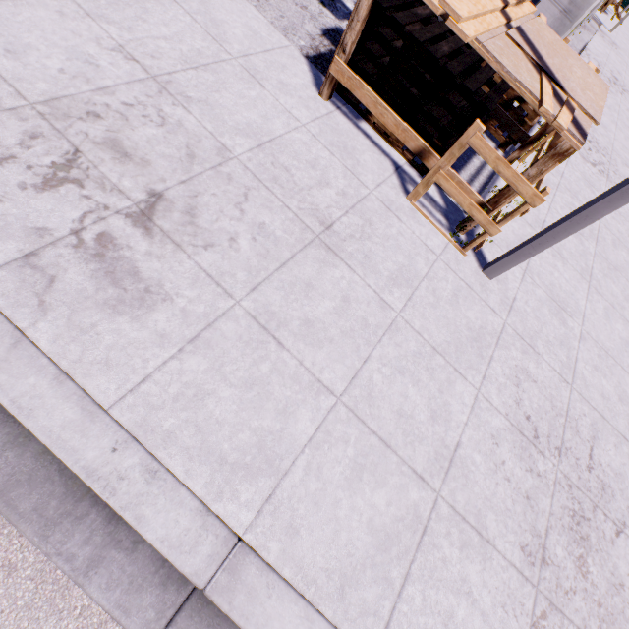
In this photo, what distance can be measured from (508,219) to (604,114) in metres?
12.3

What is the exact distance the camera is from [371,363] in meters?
3.11

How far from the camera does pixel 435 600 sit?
8.11 ft

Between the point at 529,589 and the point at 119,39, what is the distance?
22.6ft

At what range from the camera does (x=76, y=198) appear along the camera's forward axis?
8.52ft

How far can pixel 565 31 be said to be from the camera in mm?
7070

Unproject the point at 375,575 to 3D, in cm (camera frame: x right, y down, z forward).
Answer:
(46, 197, 237)

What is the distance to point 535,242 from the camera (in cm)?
381

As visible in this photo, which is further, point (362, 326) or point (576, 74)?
point (576, 74)

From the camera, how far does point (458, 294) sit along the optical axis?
13.3 feet

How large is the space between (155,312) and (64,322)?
58 centimetres

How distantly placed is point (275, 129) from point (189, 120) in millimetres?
1027

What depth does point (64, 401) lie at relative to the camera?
79.9 inches

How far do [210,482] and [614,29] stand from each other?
36635 mm

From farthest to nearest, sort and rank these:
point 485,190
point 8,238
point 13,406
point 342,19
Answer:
point 342,19, point 485,190, point 8,238, point 13,406

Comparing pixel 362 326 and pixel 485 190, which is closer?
pixel 362 326

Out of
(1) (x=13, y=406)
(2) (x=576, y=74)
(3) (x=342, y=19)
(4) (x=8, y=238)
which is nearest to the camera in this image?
(1) (x=13, y=406)

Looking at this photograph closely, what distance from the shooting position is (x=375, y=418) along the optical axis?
2891 mm

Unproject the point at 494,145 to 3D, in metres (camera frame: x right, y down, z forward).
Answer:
(3.83, -3.58, 6.68)

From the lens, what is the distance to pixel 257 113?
3893 mm

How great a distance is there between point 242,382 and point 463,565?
7.99 ft

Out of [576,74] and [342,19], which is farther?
[342,19]

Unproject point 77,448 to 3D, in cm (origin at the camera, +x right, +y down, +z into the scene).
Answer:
(-148, 84, 196)
